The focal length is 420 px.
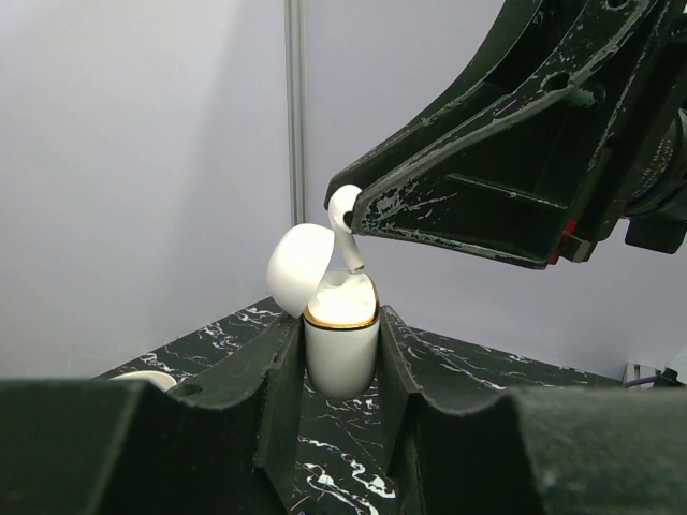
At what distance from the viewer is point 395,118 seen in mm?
856

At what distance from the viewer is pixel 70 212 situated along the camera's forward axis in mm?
621

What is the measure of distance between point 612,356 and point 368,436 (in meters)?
0.489

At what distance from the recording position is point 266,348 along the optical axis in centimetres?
10.1

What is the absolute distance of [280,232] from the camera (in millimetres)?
1032

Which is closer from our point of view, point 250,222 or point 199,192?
point 199,192

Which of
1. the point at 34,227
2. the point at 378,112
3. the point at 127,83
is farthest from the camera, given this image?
the point at 378,112

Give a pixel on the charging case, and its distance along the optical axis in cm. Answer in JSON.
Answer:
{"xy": [341, 359], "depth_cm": 11.6}

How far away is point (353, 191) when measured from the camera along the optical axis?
0.144m

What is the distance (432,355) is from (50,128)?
0.678m

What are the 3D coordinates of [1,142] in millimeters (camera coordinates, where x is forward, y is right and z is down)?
(536, -444, -154)

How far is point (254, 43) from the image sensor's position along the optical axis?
852 millimetres

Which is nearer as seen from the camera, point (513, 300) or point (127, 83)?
point (127, 83)

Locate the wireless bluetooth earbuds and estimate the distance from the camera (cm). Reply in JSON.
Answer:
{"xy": [346, 230], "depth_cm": 14.1}

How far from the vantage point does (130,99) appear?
0.661 meters

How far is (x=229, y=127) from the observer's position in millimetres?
838

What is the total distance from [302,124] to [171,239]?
16.29 inches

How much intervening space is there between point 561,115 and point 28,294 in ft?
2.295

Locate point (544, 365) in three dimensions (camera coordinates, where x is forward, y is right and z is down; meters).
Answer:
(0.727, 0.349, 0.182)
